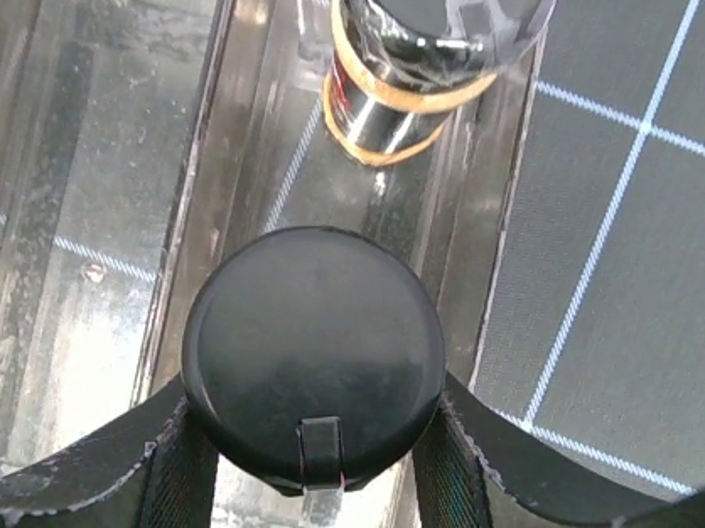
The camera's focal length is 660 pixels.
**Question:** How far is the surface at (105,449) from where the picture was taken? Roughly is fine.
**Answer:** Around 9 centimetres

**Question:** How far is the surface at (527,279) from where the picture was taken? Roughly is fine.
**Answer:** Around 22 centimetres

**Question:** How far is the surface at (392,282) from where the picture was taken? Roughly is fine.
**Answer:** Around 10 centimetres

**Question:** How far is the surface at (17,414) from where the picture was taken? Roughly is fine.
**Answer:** Around 22 centimetres

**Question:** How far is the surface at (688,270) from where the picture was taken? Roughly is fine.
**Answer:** Around 22 centimetres

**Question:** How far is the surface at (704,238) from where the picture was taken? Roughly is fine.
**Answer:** Around 22 centimetres

